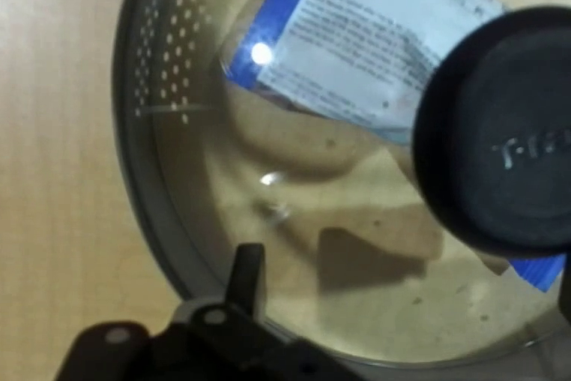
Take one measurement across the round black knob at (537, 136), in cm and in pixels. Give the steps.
Physical span ≈ 5.2 cm
Edge pixels: (511, 256), (565, 8)
Apparent span = √((565 − 511)² + (256 − 8)²) = 254 px
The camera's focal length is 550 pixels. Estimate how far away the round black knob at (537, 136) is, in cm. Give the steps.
Distance = focal length × physical span / apparent span = 550 × 5.2 / 254 = 11.3 cm
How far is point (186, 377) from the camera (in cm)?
11.3
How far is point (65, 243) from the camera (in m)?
0.196
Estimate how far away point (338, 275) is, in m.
0.205
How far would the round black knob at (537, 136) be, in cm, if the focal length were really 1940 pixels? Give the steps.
Distance = focal length × physical span / apparent span = 1940 × 5.2 / 254 = 39.7 cm
